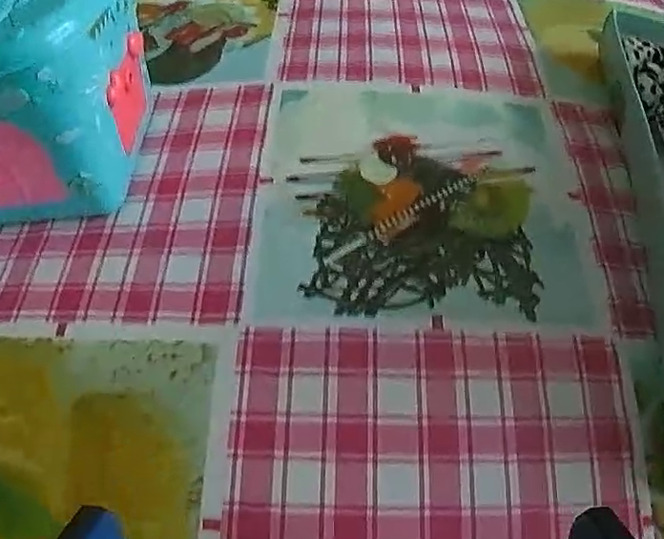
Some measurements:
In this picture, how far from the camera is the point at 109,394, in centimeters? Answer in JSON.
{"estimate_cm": 16.7}
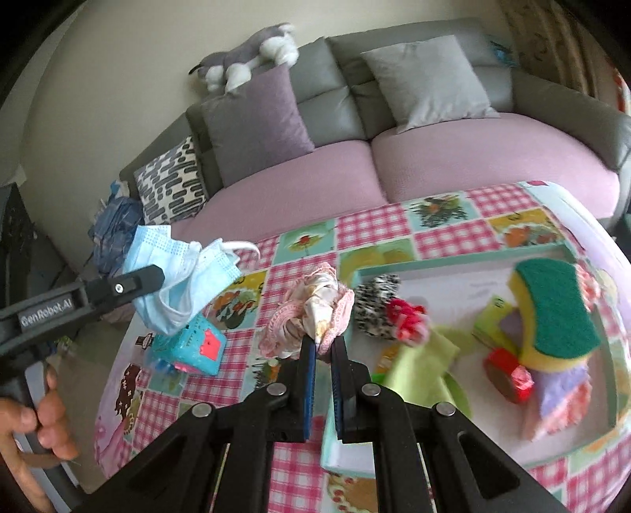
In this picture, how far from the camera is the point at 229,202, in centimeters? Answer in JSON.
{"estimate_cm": 76.2}
